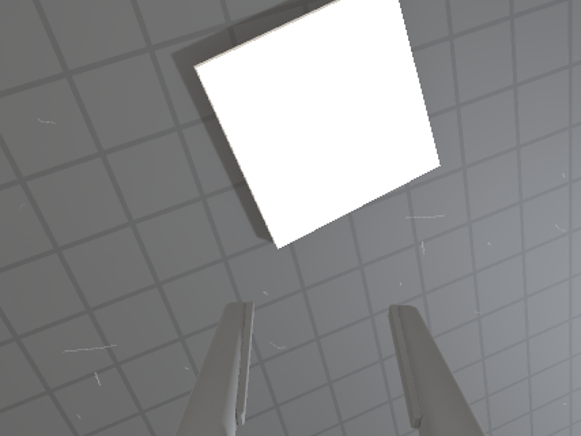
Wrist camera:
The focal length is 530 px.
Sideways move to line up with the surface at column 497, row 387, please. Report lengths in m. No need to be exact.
0.13 m right.

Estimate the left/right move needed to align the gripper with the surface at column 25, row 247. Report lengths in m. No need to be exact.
0.12 m left.

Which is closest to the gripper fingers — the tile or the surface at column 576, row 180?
The tile.

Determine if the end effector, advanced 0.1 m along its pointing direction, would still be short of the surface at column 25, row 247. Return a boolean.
False

